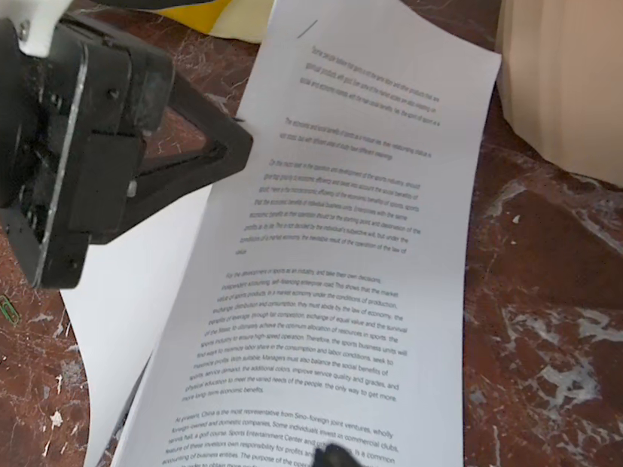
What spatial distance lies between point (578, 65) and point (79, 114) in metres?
0.271

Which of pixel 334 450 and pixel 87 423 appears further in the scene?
pixel 87 423

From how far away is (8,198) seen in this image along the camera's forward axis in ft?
0.443

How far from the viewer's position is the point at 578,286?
382mm

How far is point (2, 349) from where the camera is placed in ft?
1.191

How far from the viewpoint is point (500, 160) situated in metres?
0.410

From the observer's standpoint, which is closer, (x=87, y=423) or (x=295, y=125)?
(x=295, y=125)

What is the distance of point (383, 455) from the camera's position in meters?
0.344

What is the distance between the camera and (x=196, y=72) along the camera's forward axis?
0.446 meters

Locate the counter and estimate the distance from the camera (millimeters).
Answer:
(606, 424), 356 millimeters

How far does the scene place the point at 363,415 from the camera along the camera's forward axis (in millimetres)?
345

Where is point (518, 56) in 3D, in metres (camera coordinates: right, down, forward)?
(0.114, -0.099, 0.348)

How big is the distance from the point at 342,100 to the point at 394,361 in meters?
0.159

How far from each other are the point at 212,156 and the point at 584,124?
233 millimetres

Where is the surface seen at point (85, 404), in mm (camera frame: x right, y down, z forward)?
(-161, 117, 351)

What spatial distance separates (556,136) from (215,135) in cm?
25.2

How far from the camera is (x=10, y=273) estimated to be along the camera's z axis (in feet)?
1.257

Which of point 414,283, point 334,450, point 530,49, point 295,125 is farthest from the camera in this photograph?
point 414,283
